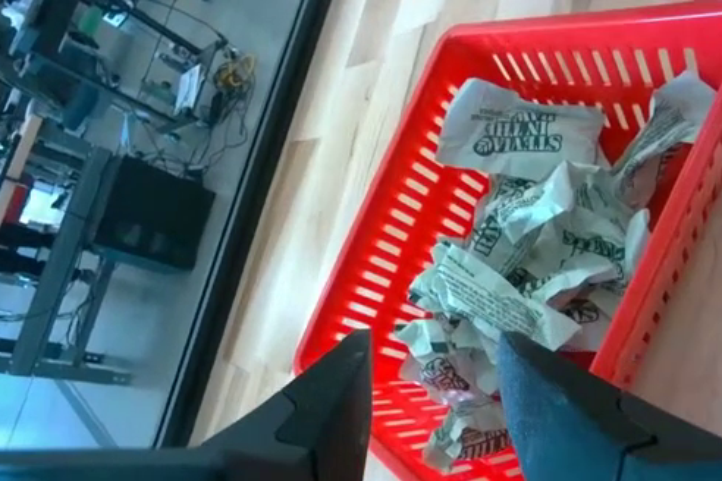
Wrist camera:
> do i go right to grab the crinkled packet near x=511, y=137? True or false?
true
> How much up or down, in tool terms, separates the jaws' aim from the red basket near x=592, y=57?
The red basket is 67 mm up.
> According to the camera on the gripper, do we move up or down to point at the crinkled packet near x=511, y=137?
Up, in the camera frame.
> How much does the wrist need to advance for the fingertips to be even with the crinkled packet near x=511, y=137?
90 mm forward.
> State whether the red basket appears left or right of the gripper.
From what I can see, right.
> If the gripper moves 90 mm in the direction it points, is it still short of the red basket, or not? True or false?
false
